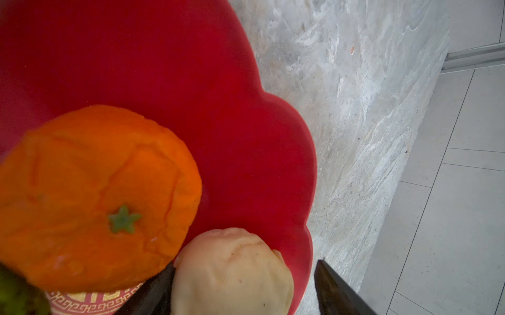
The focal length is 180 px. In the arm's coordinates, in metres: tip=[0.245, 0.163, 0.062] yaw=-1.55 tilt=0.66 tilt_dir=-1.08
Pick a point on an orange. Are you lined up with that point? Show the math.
Orange: at (100, 161)
Where the gripper would land if lowered straight down: (246, 266)
Error right in the image ≈ -0.055 m
Error up in the image ≈ 0.059 m
Image right, in the arm's axes = (cos(yaw), sin(yaw)) = (cos(-1.55), sin(-1.55)) = (0.021, -1.000)
Image up, in the arm's axes = (-sin(yaw), cos(yaw)) = (1.000, 0.021)
Move = error right × image right + error up × image up = -0.055 × (0.021, -1.000) + 0.059 × (1.000, 0.021) = (0.058, 0.056) m
Target = tip + move = (0.245, 0.163) + (0.058, 0.056) = (0.303, 0.219) m
Length of the move = √(0.058² + 0.056²) = 0.081 m
Lined up (within 0.02 m)? 0.081 ≥ 0.02, so no
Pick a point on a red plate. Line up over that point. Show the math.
Red plate: at (160, 58)
Where the gripper would land if lowered straight down: (246, 266)
Error right in the image ≈ -0.032 m
Error up in the image ≈ 0.096 m
Image right, in the arm's axes = (cos(yaw), sin(yaw)) = (cos(-1.55), sin(-1.55)) = (0.021, -1.000)
Image up, in the arm's axes = (-sin(yaw), cos(yaw)) = (1.000, 0.021)
Move = error right × image right + error up × image up = -0.032 × (0.021, -1.000) + 0.096 × (1.000, 0.021) = (0.095, 0.034) m
Target = tip + move = (0.245, 0.163) + (0.095, 0.034) = (0.340, 0.197) m
Length of the move = √(0.095² + 0.034²) = 0.101 m
Already lined up (within 0.02 m)? 0.101 ≥ 0.02, so no
